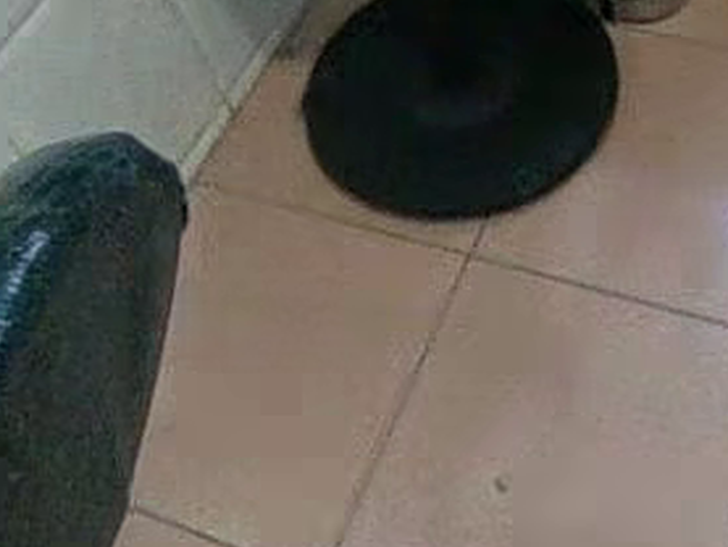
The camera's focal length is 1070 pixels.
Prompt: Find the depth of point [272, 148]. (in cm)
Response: Seen from the camera, point [272, 148] lies at a depth of 98.8 centimetres.

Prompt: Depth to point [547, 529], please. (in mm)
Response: From the viewpoint of this photo, point [547, 529] is 774 millimetres away.

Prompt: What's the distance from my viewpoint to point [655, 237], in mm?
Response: Relative to the camera, point [655, 237] sits at a depth of 845 millimetres.

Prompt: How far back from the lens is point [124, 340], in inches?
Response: The range from the camera to point [124, 340] is 3.5 inches.

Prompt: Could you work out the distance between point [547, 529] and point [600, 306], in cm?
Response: Point [547, 529] and point [600, 306] sit about 17.5 centimetres from each other.

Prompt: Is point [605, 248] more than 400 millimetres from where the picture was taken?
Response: Yes

